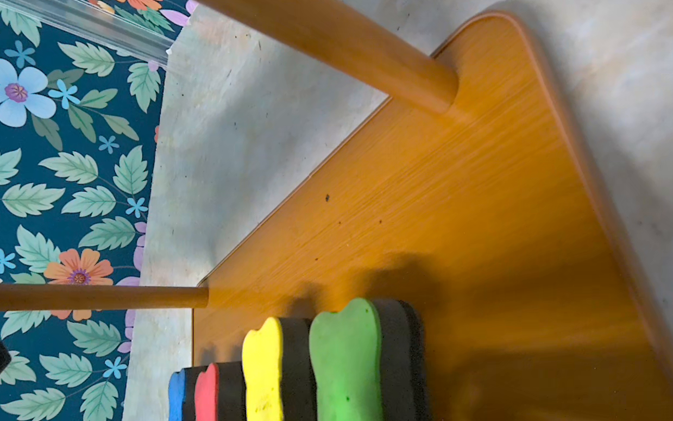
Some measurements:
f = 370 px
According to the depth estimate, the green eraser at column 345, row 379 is 111 mm from the camera.
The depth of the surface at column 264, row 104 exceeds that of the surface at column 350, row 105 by 81 mm.
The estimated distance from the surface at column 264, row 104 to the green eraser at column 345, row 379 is 199 mm.
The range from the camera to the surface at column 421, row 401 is 110 mm.
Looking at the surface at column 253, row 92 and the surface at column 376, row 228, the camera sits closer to the surface at column 376, row 228.
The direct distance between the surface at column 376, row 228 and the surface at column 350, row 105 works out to 66 mm.
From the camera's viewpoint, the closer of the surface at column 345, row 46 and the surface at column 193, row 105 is the surface at column 345, row 46.
